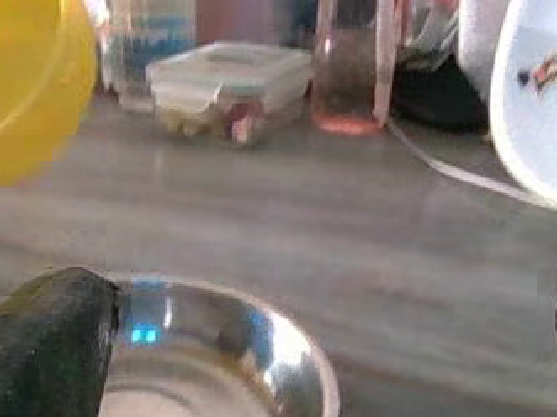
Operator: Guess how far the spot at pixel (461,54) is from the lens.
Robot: 67.2 cm.
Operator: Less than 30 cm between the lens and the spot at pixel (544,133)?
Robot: No.
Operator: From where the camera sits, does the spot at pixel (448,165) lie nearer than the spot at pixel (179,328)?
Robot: No.
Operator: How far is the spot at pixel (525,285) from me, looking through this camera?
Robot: 39.0 cm.
